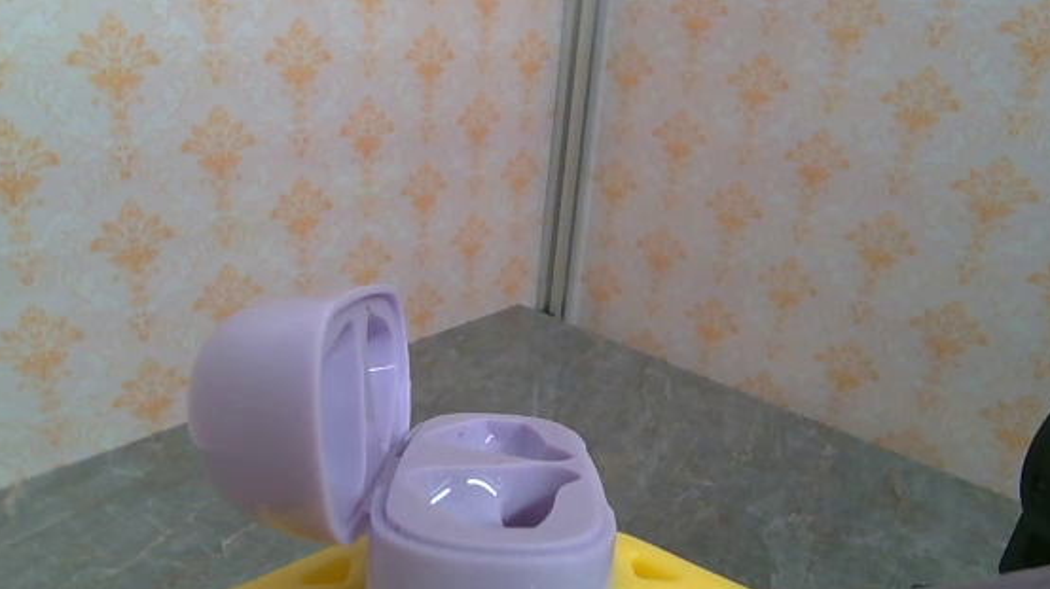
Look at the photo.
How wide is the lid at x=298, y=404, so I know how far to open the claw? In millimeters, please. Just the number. 21
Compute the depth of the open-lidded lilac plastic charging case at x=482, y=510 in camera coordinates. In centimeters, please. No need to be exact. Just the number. 7
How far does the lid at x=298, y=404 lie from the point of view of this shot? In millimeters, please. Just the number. 62
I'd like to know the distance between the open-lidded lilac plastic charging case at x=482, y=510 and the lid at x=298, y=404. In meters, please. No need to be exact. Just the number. 0.02
